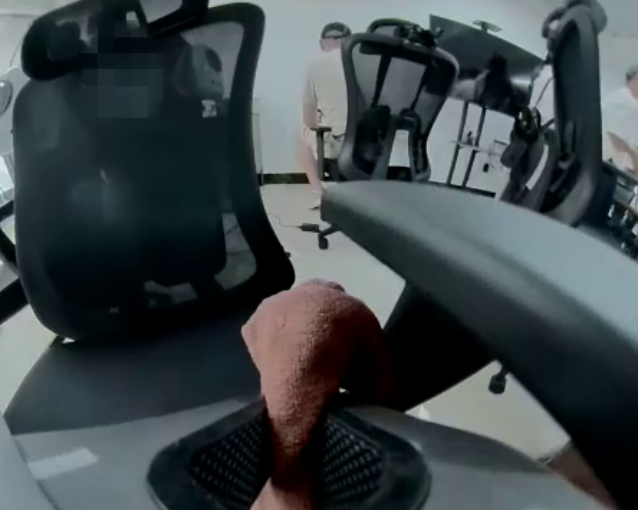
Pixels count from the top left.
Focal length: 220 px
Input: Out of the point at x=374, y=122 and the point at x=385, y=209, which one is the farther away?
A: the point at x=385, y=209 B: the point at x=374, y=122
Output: B: the point at x=374, y=122
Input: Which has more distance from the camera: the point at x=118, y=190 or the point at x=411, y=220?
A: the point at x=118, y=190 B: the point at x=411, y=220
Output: A: the point at x=118, y=190
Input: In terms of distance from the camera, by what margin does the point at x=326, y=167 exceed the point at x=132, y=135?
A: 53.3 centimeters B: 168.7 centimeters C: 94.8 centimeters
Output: C: 94.8 centimeters
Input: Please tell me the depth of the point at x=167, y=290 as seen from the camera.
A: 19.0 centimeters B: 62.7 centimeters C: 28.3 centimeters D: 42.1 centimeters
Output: C: 28.3 centimeters
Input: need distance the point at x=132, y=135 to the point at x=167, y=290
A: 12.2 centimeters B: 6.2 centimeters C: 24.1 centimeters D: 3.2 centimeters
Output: C: 24.1 centimeters
